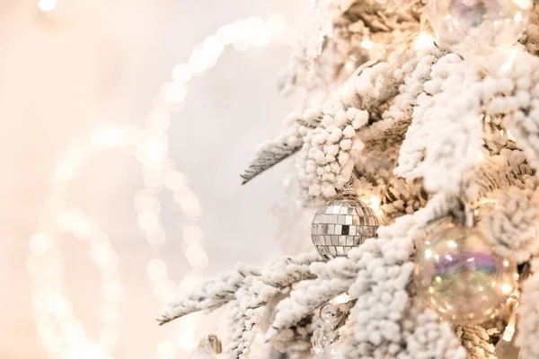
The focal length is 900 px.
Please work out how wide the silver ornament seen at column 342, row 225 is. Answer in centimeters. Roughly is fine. about 5 cm
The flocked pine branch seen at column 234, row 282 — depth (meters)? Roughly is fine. about 0.77 m
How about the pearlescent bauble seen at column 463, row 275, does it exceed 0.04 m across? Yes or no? yes
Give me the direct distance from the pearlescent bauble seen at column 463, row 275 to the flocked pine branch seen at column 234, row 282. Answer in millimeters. about 227 mm
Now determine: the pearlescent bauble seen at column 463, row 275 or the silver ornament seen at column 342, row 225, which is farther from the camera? the silver ornament
